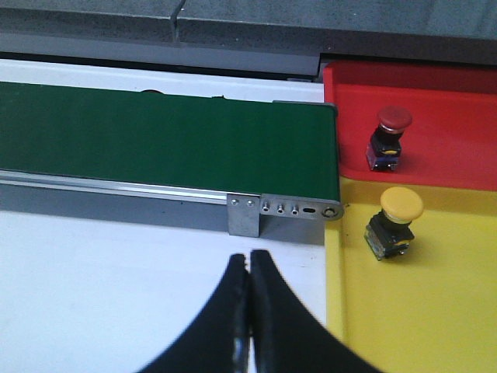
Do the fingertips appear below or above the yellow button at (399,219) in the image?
The fingertips appear below the yellow button at (399,219) in the image.

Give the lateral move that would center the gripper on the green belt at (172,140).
87 mm to the left.

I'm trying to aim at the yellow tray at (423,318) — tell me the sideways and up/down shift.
Jog 159 mm to the right and 175 mm down.

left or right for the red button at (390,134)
That's right.

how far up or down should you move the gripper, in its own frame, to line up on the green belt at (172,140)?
For the arm to point straight at the green belt at (172,140), its up/down shift in the end effector's frame is 39 mm down.

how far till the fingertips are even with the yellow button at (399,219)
I'd say 213 mm.

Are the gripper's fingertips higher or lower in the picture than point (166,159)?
In the picture, the gripper's fingertips appear lower than point (166,159).

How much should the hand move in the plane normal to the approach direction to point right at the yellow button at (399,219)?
Aligning the claw with the yellow button at (399,219) in the end effector's frame takes 133 mm to the right and 86 mm down.

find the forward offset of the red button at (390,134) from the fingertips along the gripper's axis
333 mm ahead.

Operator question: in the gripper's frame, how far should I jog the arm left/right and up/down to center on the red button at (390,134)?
To line the gripper up with the red button at (390,134) in its own frame, it should move 160 mm to the right and 38 mm down.

